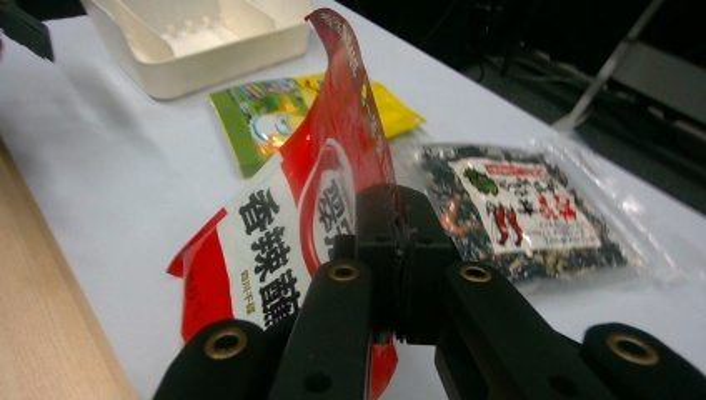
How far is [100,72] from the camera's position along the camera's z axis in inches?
16.17

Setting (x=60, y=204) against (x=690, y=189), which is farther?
(x=690, y=189)

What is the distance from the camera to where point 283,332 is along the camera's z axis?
6.6 cm

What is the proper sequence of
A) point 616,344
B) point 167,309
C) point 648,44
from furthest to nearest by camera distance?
1. point 648,44
2. point 167,309
3. point 616,344

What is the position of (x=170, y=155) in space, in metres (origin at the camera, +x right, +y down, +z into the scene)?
(-0.172, -0.041, 0.342)

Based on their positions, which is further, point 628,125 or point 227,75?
point 628,125

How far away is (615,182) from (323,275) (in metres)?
0.446

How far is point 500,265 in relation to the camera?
27.2 cm

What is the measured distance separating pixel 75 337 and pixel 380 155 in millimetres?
264

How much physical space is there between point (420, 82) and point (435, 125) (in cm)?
9.4

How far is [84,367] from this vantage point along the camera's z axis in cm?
23.5

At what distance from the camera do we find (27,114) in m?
0.353

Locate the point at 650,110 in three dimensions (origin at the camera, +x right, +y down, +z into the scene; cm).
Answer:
(144.3, -42.7, 173.9)

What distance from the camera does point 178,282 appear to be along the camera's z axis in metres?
0.262

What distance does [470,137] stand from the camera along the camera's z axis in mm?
421

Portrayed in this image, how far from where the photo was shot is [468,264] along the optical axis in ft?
0.246

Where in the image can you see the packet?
(283,225)

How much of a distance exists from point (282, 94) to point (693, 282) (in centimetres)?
42.9
